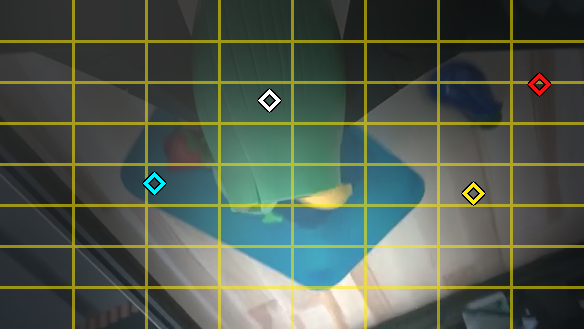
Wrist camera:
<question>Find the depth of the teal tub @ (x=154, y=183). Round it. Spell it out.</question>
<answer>Twenty-one centimetres.</answer>
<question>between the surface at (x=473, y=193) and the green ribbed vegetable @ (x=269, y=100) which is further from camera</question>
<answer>The surface at (x=473, y=193).</answer>
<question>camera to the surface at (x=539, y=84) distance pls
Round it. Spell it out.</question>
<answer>Twenty-six centimetres.</answer>
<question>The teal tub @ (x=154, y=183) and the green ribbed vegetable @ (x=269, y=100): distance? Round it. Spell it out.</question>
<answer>Seventeen centimetres.</answer>
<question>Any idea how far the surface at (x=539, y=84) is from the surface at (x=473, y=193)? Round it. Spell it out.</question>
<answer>Eleven centimetres.</answer>
